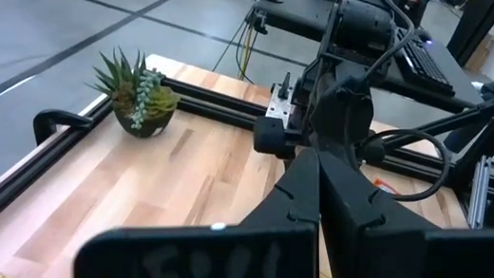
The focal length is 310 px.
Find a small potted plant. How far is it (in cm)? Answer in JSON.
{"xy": [144, 101], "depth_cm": 51.0}
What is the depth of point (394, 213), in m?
0.064
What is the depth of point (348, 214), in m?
0.068
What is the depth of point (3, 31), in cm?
210.7
